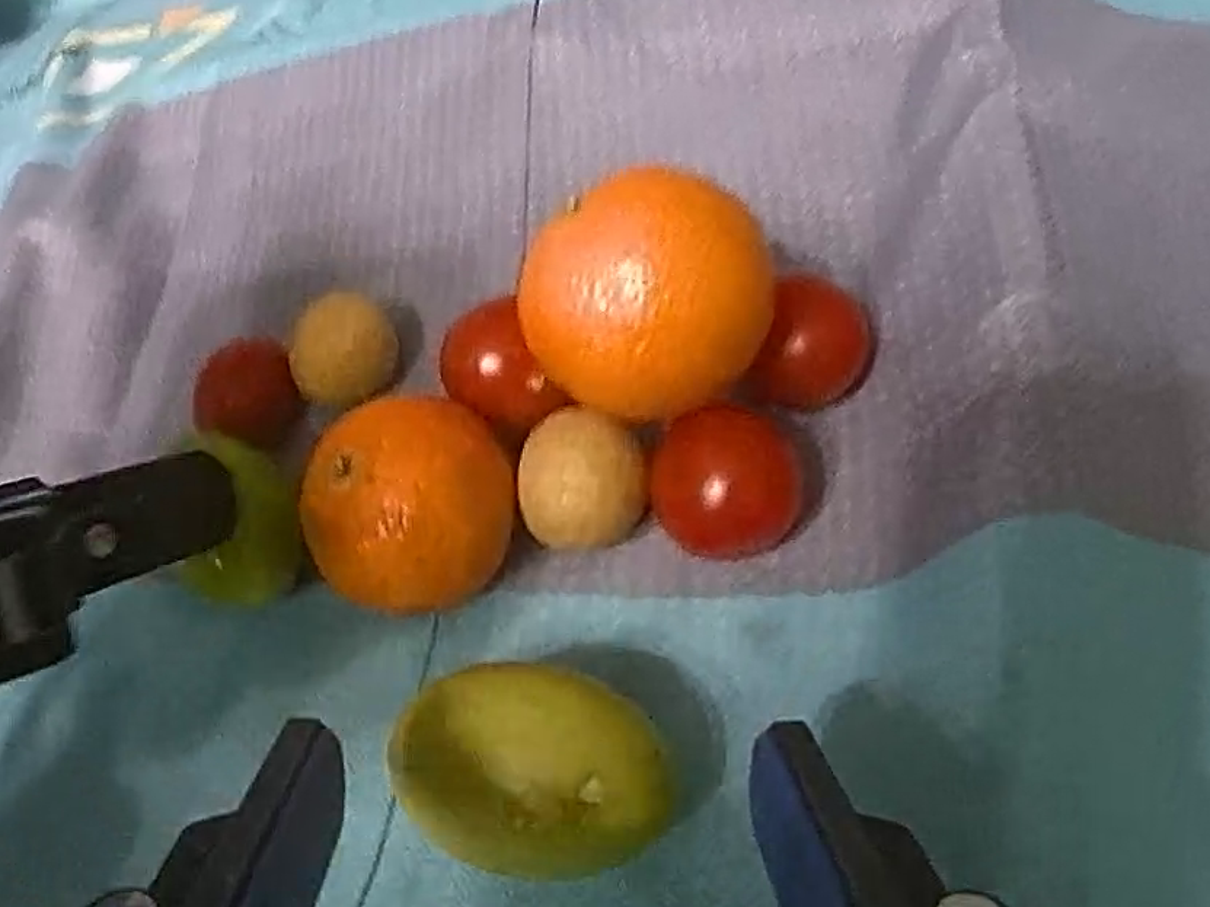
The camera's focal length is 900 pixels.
Give me the width of the red tomato located at column 727, row 479, please.
[A] 57 millimeters
[B] 262 millimeters
[C] 122 millimeters
[D] 27 millimeters
D
Depth estimate for the red tomato located at column 727, row 479, please.
[A] 573 millimeters
[B] 150 millimeters
[C] 293 millimeters
B
